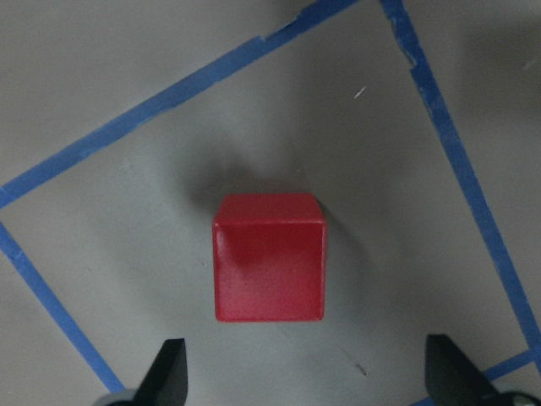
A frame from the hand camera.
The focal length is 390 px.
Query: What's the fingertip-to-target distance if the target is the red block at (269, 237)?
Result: 0.046 meters
